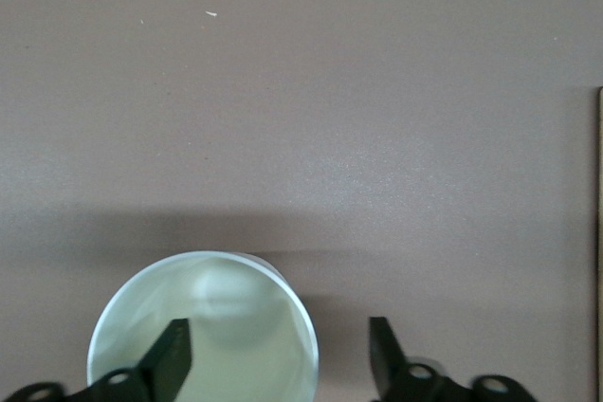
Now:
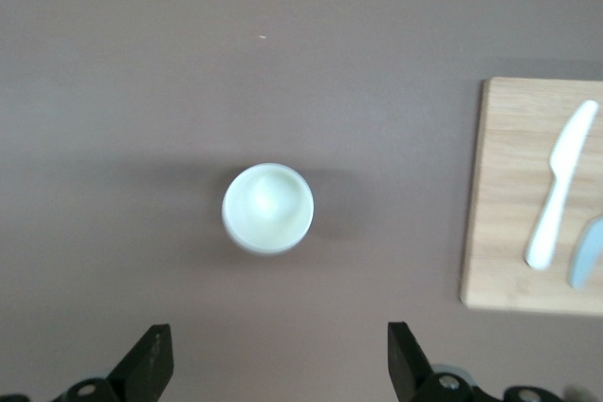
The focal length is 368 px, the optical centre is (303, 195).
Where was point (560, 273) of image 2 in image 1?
out of view
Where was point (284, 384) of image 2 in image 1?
out of view
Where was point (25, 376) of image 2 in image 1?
out of view
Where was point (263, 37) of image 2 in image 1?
[215, 13]
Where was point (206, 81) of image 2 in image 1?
[109, 87]
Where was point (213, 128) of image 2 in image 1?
[119, 172]
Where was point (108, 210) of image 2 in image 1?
out of view
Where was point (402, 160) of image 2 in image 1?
[468, 229]
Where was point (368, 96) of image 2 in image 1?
[403, 115]
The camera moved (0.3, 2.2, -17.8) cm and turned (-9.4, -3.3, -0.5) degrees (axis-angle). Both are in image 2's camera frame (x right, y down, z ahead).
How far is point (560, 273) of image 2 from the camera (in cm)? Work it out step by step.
Same point in image 1: out of view, so can't triangulate
Depth ≈ 37.6 cm
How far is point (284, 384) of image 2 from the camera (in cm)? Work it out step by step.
Same point in image 1: out of view, so can't triangulate
Depth ≈ 41.3 cm
